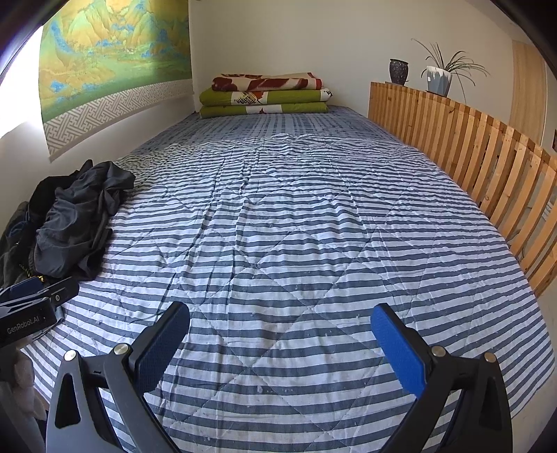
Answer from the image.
**Ranking the surface at (358,322) and the surface at (111,154) by distance from the camera, which comes out farther?**
the surface at (111,154)

**Ranking the surface at (273,73) and the surface at (406,153) by distance from the camera, which comes out farther?**
the surface at (273,73)

**Ranking the surface at (198,116) and the surface at (161,114) by distance from the camera, which comes out farther?**
the surface at (198,116)

**What depth would a depth sensor at the camera report for the surface at (319,121)?**
101.4 cm

**How far apart are the surface at (406,153) and the surface at (319,121) in real space, point to point?**
54.8 cm

